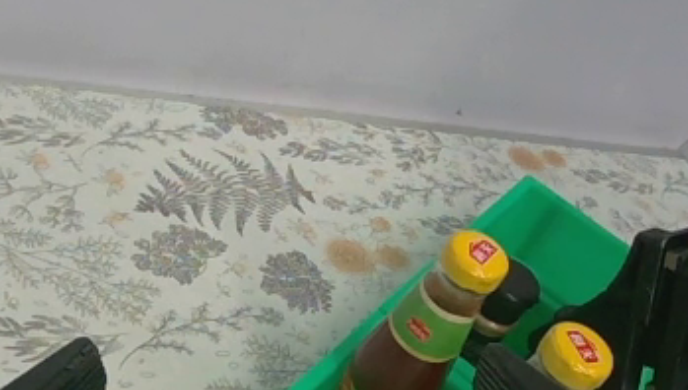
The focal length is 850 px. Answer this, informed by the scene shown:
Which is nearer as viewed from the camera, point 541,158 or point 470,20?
point 470,20

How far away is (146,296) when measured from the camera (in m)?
0.57

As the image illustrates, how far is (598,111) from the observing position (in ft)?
3.15

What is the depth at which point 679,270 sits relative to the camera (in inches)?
17.84

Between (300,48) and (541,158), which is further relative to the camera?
(541,158)

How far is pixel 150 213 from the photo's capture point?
0.63 m

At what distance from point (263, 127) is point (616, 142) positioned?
1.495 ft

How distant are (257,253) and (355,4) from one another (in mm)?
258

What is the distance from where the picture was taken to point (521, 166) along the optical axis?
34.49 inches

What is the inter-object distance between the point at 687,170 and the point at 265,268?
594mm

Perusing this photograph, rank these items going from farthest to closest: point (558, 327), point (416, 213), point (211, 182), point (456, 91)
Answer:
point (456, 91)
point (416, 213)
point (211, 182)
point (558, 327)

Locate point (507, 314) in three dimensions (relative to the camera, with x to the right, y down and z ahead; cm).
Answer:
(10.6, 7.8, 55.2)

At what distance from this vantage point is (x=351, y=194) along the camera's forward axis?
2.430 feet

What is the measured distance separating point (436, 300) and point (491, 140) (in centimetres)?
49.2

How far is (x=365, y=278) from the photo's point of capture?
66.6 centimetres

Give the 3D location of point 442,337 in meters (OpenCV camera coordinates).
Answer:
(0.050, 0.073, 0.432)

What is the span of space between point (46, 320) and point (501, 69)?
0.53 m

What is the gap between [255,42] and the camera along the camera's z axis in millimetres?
761

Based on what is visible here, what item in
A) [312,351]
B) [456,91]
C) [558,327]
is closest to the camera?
[558,327]

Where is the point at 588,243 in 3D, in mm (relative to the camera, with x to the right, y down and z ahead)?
(197, 40, 696)

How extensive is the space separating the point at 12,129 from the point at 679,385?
0.50 metres

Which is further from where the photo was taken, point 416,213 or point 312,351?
point 416,213

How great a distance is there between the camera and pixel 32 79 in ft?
2.30
